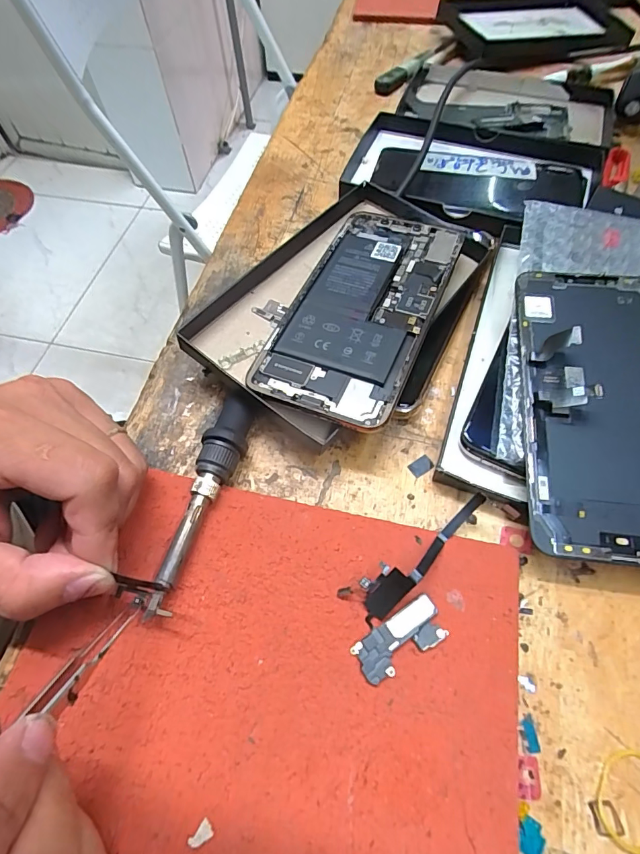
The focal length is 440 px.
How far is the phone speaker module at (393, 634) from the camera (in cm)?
18.4
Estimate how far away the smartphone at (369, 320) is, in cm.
24.4
